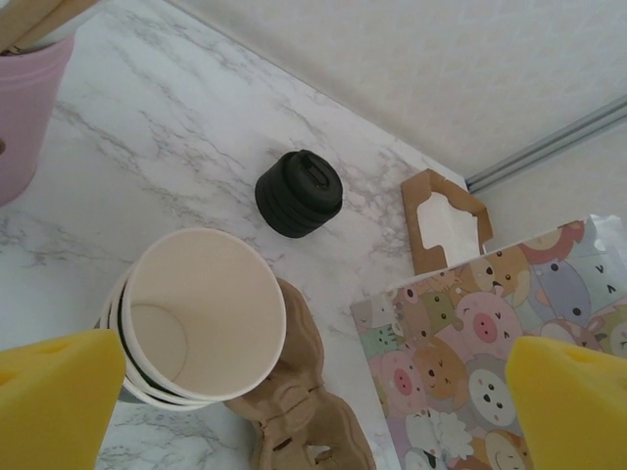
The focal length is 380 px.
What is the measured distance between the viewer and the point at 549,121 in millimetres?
764

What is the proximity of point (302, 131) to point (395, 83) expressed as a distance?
216mm

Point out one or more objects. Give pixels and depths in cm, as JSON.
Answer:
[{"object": "paper bag", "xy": [490, 333], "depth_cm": 34.2}]

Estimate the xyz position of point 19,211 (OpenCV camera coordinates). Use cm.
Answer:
(-21.6, -1.6, 27.9)

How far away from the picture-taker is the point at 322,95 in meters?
0.62

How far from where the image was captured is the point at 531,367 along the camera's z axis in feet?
0.28

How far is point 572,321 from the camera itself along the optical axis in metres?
0.29

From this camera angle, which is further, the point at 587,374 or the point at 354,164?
the point at 354,164

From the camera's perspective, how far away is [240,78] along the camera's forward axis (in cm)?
50.4

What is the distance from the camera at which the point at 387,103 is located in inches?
27.23

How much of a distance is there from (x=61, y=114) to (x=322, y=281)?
12.13 inches

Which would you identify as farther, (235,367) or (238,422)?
(238,422)

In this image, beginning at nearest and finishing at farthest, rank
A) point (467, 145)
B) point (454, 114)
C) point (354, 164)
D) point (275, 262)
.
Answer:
point (275, 262) → point (354, 164) → point (454, 114) → point (467, 145)

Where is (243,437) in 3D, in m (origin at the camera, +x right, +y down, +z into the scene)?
(-0.058, 0.172, 0.322)

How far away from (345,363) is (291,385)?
129mm

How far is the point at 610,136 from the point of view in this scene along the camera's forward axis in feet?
2.44

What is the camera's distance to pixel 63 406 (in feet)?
0.24

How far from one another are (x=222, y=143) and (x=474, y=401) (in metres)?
0.37
